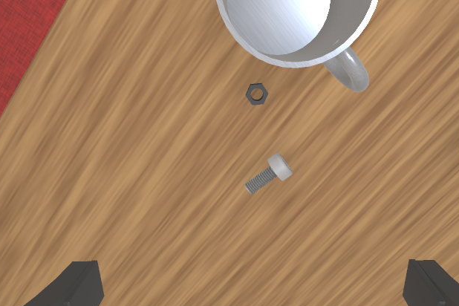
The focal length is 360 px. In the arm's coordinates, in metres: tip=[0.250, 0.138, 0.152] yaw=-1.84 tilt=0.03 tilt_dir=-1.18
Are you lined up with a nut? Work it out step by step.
Nut: pixel (256, 101)
Going straight down, the gripper lands at: (245, 136)
Error right in the image ≈ 0.009 m
Error up in the image ≈ 0.031 m
Image right, in the arm's axes = (cos(yaw), sin(yaw)) = (cos(-1.84), sin(-1.84)) = (-0.266, -0.964)
Image up, in the arm's axes = (-sin(yaw), cos(yaw)) = (0.964, -0.266)
Move = error right * image right + error up * image up = 0.009 * (-0.266, -0.964) + 0.031 * (0.964, -0.266) = (0.027, -0.017) m
Target = tip + move = (0.250, 0.138) + (0.027, -0.017) = (0.277, 0.121) m
Distance to move = sqrt(0.027^2 + (-0.017)^2) = 0.032 m
Lined up (within 0.02 m)? 0.032 >= 0.02, so no
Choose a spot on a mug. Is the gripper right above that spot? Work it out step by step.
Mug: pixel (302, 31)
Going straight down, the gripper lands at: (245, 136)
Error right in the image ≈ 0.046 m
Error up in the image ≈ 0.083 m
Image right, in the arm's axes = (cos(yaw), sin(yaw)) = (cos(-1.84), sin(-1.84)) = (-0.266, -0.964)
Image up, in the arm's axes = (-sin(yaw), cos(yaw)) = (0.964, -0.266)
Move = error right * image right + error up * image up = 0.046 * (-0.266, -0.964) + 0.083 * (0.964, -0.266) = (0.068, -0.066) m
Target = tip + move = (0.250, 0.138) + (0.068, -0.066) = (0.318, 0.072) m
Distance to move = sqrt(0.068^2 + (-0.066)^2) = 0.095 m
Lined up (within 0.02 m)? 0.095 >= 0.02, so no
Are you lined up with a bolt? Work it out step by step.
Bolt: pixel (269, 173)
Going straight down, the gripper lands at: (245, 136)
Error right in the image ≈ 0.020 m
Error up in the image ≈ -0.029 m
Image right, in the arm's axes = (cos(yaw), sin(yaw)) = (cos(-1.84), sin(-1.84)) = (-0.266, -0.964)
Image up, in the arm's axes = (-sin(yaw), cos(yaw)) = (0.964, -0.266)
Move = error right * image right + error up * image up = 0.020 * (-0.266, -0.964) + (-0.029) * (0.964, -0.266) = (-0.033, -0.012) m
Target = tip + move = (0.250, 0.138) + (-0.033, -0.012) = (0.217, 0.126) m
Distance to move = sqrt((-0.033)^2 + (-0.012)^2) = 0.035 m
Lined up (within 0.02 m)? 0.035 >= 0.02, so no
